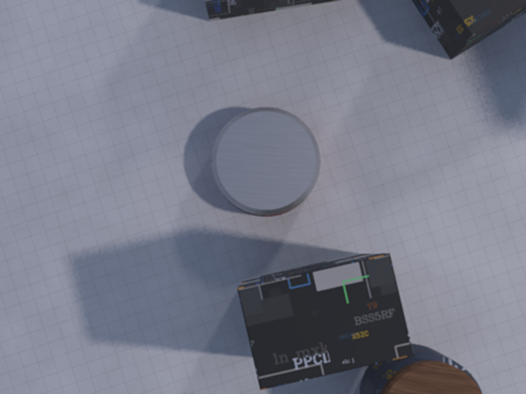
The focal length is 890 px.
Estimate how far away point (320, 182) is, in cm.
72.5
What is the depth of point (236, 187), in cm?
68.9
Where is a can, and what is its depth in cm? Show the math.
Location: (265, 162)
Endpoints: (227, 200), (304, 123)
Span in pixels = sqrt((304 - 227)^2 + (200 - 123)^2) = 109 px
True span: about 8.4 cm
Depth = focal length * true span / span in pixels = 890 * 8.4 / 109 = 68.6 cm
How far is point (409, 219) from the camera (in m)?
0.72
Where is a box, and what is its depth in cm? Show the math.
Location: (324, 318)
Endpoints: (248, 336), (400, 301)
Span in pixels = sqrt((400 - 248)^2 + (336 - 301)^2) = 156 px
True span: about 9.6 cm
Depth = focal length * true span / span in pixels = 890 * 9.6 / 156 = 54.8 cm
